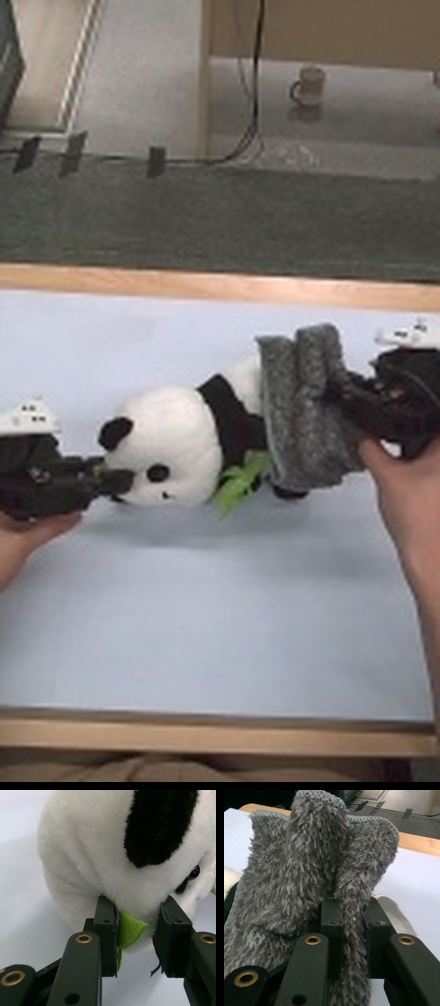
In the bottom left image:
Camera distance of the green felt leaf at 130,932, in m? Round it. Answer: 0.09 meters
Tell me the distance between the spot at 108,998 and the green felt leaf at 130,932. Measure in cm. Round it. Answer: 8 centimeters
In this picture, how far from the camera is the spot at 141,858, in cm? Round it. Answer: 8 centimeters
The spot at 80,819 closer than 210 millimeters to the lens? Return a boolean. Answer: True
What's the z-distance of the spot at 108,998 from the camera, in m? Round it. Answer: 0.14 meters
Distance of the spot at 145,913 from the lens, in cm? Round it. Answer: 9 centimeters
